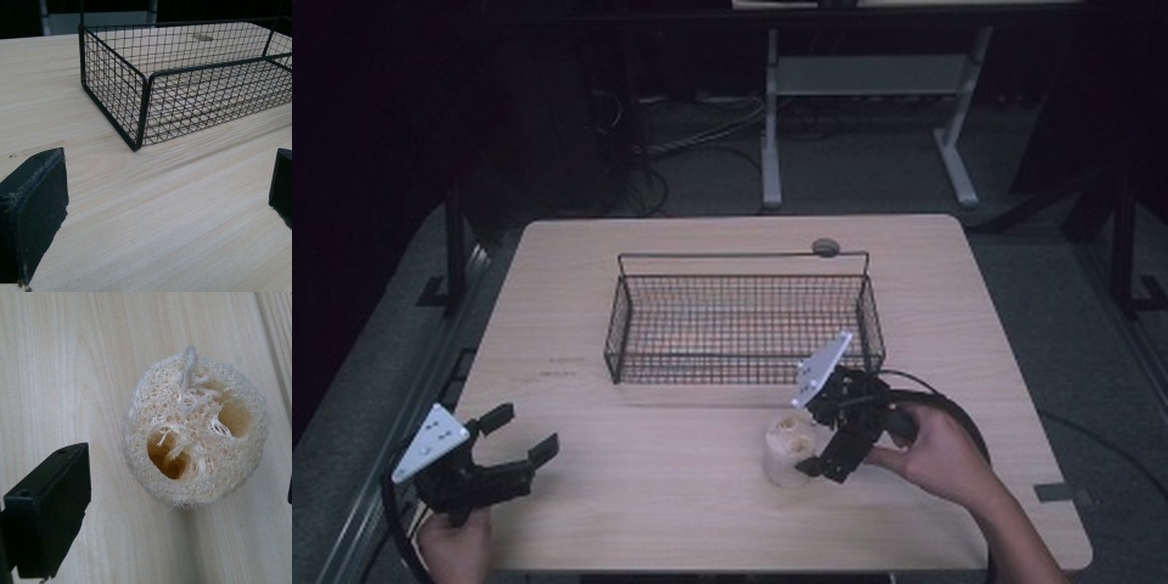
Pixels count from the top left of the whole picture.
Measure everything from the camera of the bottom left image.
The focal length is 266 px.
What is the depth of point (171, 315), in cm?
20.2
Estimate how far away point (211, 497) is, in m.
0.106
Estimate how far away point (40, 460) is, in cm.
18.2
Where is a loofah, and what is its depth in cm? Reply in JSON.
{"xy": [195, 438], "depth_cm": 10.7}
